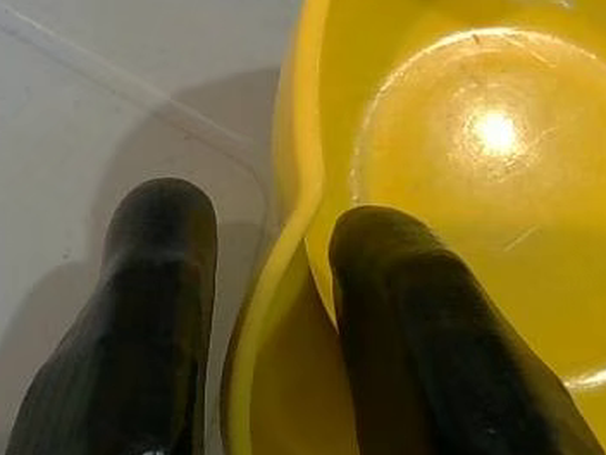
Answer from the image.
Query: Find the distance between pixel (467,107) and pixel (577,435).
(1) 9 centimetres
(2) 19 centimetres
(3) 13 centimetres
Result: 1
Query: What's the distance to pixel (62,171) from the camera position?
(1) 13 centimetres
(2) 27 centimetres
Result: 1
Query: Find the distance between pixel (288,326) and the camera.
(1) 9 centimetres
(2) 6 centimetres
Result: 1
Query: In this photo, does pixel (467,107) lie less than 28 centimetres from the point the shot was taken from?
(1) Yes
(2) No
Result: 1
Query: What depth does the camera see pixel (441,407) at?
(1) 2 centimetres
(2) 5 centimetres
(3) 6 centimetres
(4) 3 centimetres
Result: 3
Query: Which of pixel (88,105) and pixel (481,304) is at the front, depth-wise?
(1) pixel (88,105)
(2) pixel (481,304)
Result: 2
Query: what depth is pixel (577,435) at
(1) 3 centimetres
(2) 7 centimetres
Result: 2
